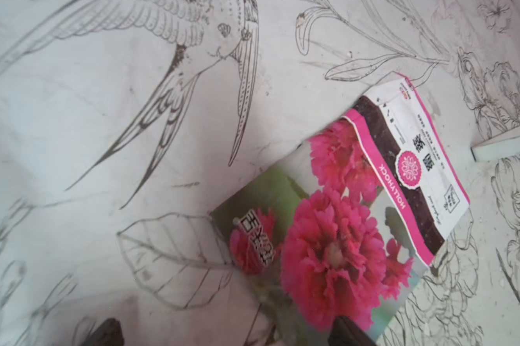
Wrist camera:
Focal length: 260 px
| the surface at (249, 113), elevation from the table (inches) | 0.0 |
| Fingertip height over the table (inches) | 1.1 |
